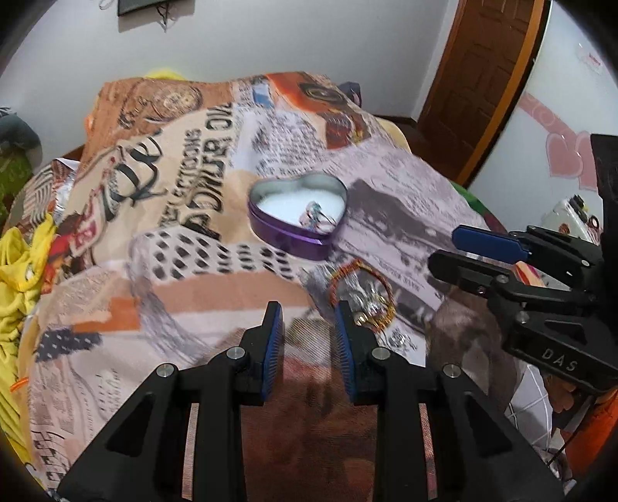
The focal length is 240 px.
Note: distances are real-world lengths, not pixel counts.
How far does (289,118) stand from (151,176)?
23.4 centimetres

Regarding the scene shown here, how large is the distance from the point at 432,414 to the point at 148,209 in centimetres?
27.1

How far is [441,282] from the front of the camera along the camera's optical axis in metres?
0.196

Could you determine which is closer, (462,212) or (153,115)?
(462,212)

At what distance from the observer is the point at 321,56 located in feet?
3.724

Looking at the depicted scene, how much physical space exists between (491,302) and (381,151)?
0.325 meters

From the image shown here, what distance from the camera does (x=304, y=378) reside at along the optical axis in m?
0.124

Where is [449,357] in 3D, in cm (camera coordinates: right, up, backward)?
(10.9, -8.4, -14.7)

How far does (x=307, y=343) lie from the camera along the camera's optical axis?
13.9 centimetres

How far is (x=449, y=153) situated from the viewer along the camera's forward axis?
1618mm

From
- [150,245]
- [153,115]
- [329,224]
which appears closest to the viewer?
[150,245]

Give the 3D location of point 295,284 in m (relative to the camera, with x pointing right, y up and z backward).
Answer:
(-0.011, -0.028, -0.185)

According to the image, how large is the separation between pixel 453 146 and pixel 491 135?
874mm

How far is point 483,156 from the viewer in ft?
2.956

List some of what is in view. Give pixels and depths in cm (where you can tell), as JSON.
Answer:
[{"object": "purple heart-shaped tin", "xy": [286, 238], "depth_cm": 20.5}, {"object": "red-gold cord bracelet", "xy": [349, 267]}, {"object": "wooden door", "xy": [475, 85], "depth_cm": 113.1}]

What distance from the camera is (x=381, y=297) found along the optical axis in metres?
0.188

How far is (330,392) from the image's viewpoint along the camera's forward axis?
12.2 cm

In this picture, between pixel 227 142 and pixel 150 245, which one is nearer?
pixel 150 245
